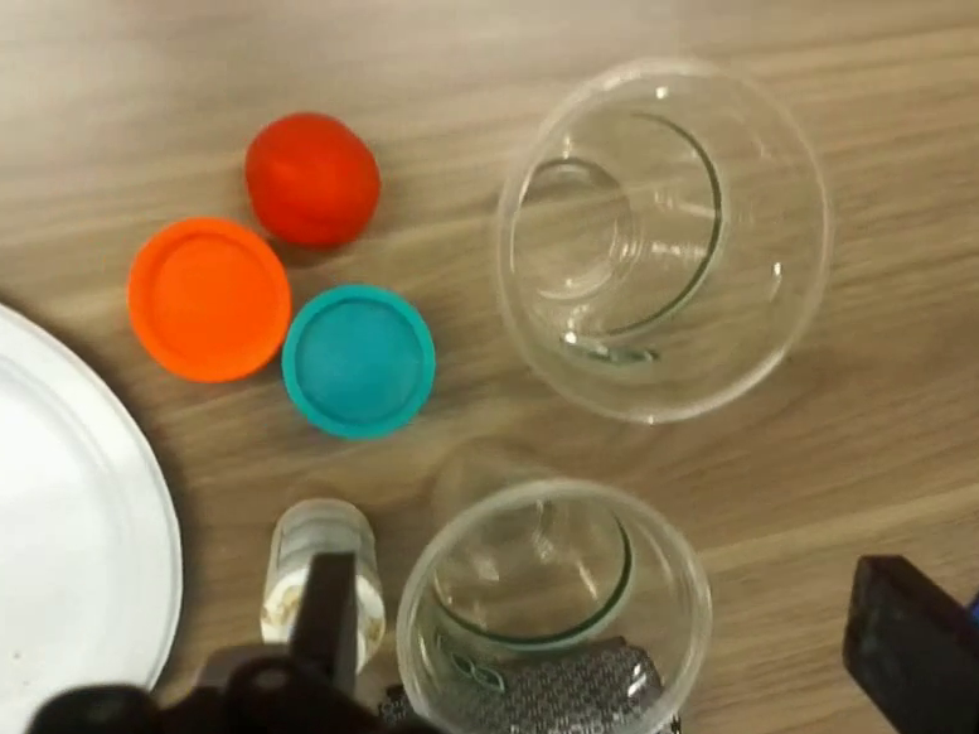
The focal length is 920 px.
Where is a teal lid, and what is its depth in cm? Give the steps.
Pixel: (358, 348)
Endpoints: (282, 361), (435, 361)
Size in pixels = 435 - 282 = 153 px
Actual size ≈ 5.0 cm
Depth = focal length · actual size / size in pixels = 920 · 5.0 / 153 = 30.1 cm
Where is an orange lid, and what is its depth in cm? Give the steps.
Pixel: (207, 288)
Endpoints: (209, 218), (209, 381)
Size in pixels = 381 - 218 = 163 px
Actual size ≈ 5.1 cm
Depth = focal length · actual size / size in pixels = 920 · 5.1 / 163 = 28.8 cm
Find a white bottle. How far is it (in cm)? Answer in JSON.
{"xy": [324, 525], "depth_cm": 34.1}
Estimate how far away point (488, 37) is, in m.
0.331
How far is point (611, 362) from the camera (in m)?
0.371
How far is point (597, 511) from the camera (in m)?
0.387
